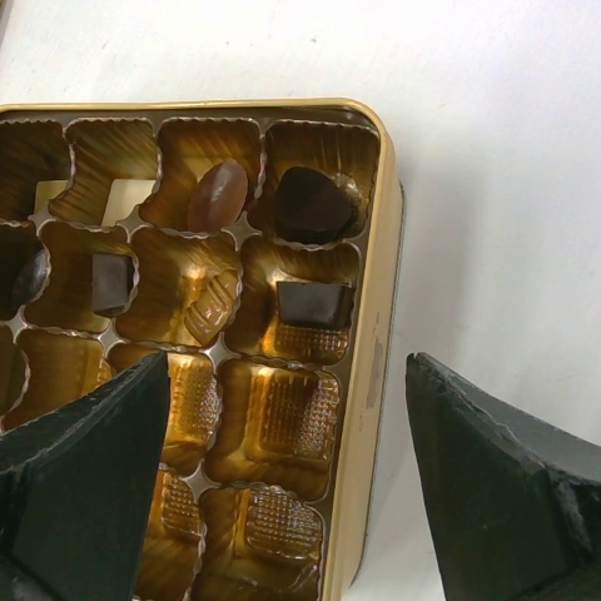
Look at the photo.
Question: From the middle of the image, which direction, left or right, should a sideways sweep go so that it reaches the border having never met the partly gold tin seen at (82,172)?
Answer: right

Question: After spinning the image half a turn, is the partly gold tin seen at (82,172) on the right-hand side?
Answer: yes

